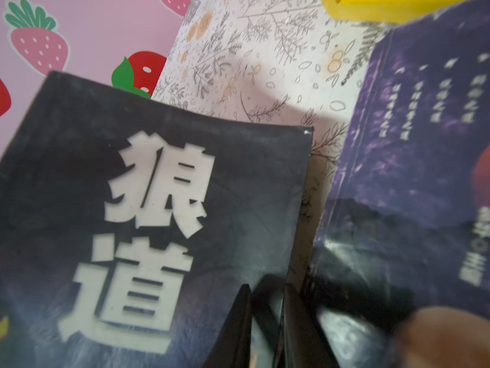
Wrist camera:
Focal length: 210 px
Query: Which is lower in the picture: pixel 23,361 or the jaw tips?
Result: Pixel 23,361.
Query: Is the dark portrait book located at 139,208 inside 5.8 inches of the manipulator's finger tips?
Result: Yes.
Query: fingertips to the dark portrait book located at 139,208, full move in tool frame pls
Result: 2.4 inches to the left / 1.2 inches up / 0.9 inches forward.
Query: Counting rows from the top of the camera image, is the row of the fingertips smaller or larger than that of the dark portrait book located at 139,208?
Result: Larger.
